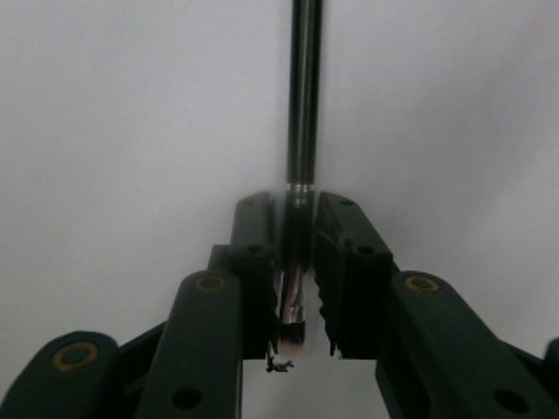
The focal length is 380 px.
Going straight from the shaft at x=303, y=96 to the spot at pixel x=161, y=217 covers five centimetres.
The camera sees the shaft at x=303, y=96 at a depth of nine centimetres.
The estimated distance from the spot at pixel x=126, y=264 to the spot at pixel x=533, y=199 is twelve centimetres.
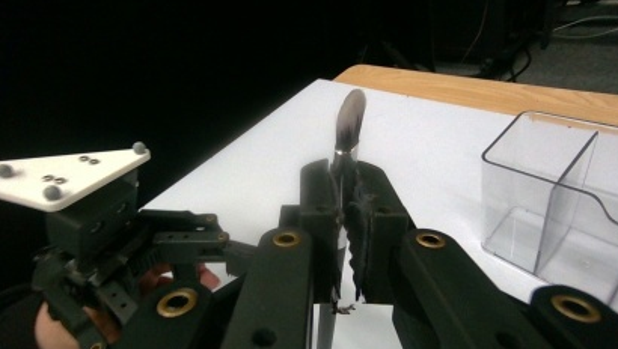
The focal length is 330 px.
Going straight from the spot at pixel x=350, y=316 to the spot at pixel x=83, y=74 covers eighty-two centimetres.
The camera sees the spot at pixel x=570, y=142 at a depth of twenty-two centimetres.
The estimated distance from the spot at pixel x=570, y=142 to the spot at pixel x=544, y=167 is two centimetres.
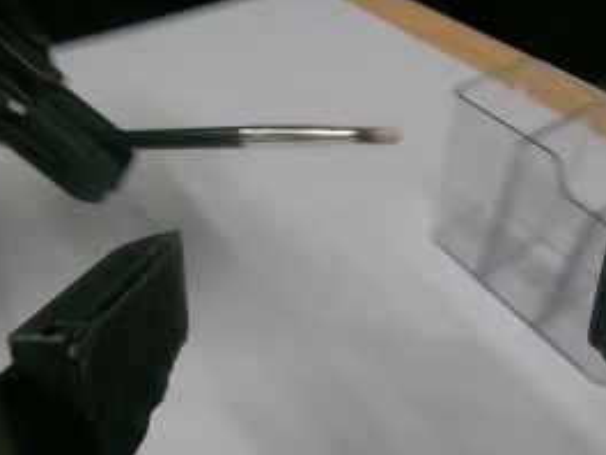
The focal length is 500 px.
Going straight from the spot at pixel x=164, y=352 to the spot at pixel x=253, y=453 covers sixteen centimetres.
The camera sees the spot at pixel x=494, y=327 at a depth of twenty-six centimetres.
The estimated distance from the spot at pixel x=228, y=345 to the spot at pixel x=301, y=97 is twenty-four centimetres.
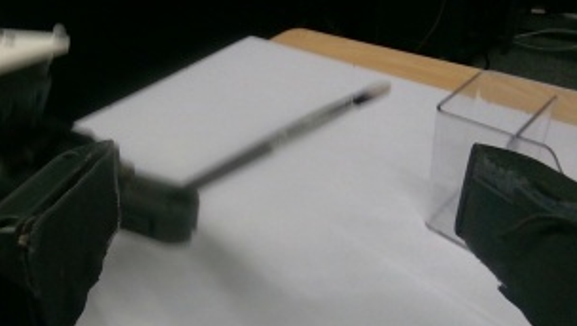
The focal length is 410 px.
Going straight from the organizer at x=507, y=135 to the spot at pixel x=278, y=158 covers twenty-one centimetres.
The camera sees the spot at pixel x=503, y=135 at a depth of twenty-three centimetres.
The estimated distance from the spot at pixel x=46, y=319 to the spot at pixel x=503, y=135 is twenty-three centimetres.
